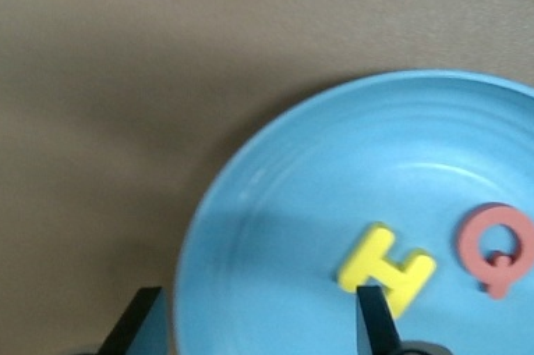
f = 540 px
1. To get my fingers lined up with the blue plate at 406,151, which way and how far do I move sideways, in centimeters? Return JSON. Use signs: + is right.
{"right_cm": 5.6}
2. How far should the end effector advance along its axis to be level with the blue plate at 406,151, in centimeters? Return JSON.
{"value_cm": 5.9}
